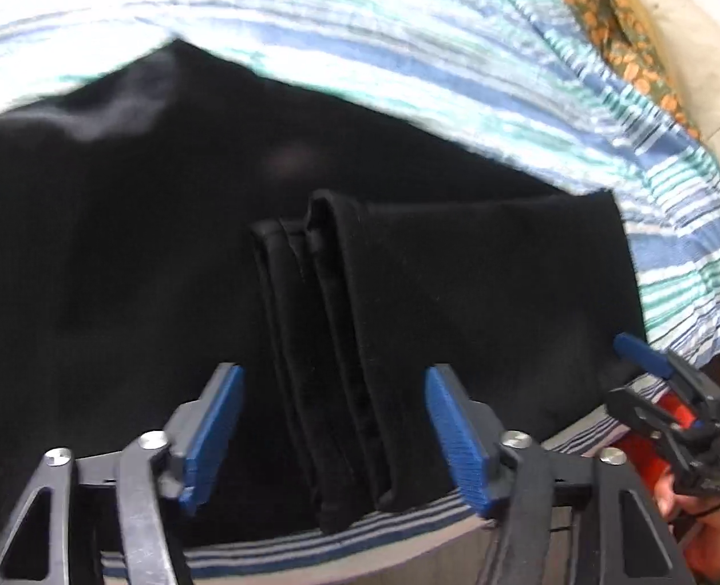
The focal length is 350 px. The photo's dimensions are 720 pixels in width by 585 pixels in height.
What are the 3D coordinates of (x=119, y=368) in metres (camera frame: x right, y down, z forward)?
(-0.107, 0.035, 0.129)

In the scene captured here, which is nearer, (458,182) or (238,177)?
(238,177)

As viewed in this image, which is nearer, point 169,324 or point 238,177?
point 169,324

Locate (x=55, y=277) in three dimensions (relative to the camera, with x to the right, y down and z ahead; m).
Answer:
(-0.152, -0.006, 0.127)

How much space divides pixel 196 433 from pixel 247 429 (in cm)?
7.2

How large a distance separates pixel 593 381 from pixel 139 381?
0.934 ft

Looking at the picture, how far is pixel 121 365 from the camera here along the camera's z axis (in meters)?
0.130

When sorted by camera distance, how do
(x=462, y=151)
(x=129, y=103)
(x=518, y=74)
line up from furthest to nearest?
1. (x=518, y=74)
2. (x=462, y=151)
3. (x=129, y=103)

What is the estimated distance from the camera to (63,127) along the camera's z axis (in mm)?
144

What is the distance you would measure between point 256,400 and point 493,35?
695mm

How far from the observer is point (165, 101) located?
173mm

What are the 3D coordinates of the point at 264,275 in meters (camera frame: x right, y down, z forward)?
(-0.047, -0.009, 0.170)

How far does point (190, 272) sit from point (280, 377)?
0.219 feet

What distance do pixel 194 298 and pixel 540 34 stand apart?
90.7cm

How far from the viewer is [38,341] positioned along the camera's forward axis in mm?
115

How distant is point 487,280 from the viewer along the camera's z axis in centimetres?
20.7

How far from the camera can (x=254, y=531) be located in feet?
0.417

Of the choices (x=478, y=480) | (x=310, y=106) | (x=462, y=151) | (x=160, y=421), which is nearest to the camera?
(x=478, y=480)

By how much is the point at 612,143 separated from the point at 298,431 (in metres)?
0.669

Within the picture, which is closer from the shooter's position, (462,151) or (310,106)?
(310,106)

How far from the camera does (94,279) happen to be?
0.448ft

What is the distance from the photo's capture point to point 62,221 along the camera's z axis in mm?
136

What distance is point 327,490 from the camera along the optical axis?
5.56 inches
